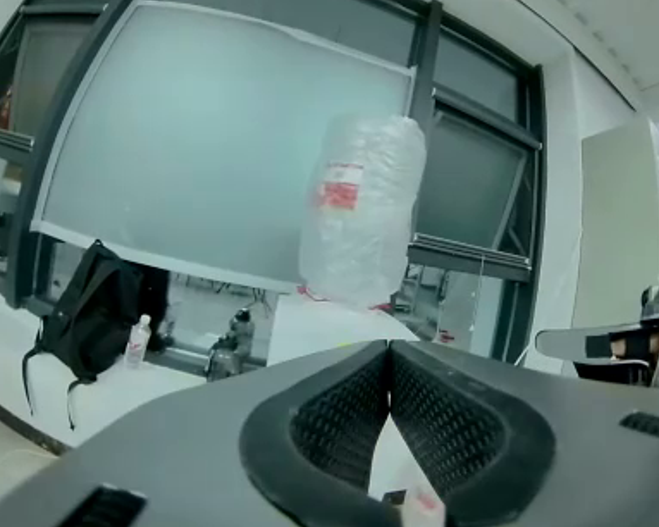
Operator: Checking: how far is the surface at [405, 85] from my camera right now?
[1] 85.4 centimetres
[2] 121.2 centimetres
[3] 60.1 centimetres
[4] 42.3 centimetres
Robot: 2
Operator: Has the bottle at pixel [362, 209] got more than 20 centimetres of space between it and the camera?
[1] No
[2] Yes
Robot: 2
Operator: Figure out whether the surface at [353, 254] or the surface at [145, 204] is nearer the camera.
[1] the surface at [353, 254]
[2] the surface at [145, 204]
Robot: 1
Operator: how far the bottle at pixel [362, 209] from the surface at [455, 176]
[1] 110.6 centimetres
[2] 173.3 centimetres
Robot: 1
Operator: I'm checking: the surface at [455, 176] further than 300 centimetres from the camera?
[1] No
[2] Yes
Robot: 1
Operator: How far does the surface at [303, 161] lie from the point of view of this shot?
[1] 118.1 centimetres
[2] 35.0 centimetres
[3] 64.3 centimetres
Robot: 1
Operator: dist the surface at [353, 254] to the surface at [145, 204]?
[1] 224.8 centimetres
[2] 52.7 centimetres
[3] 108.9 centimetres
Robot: 3
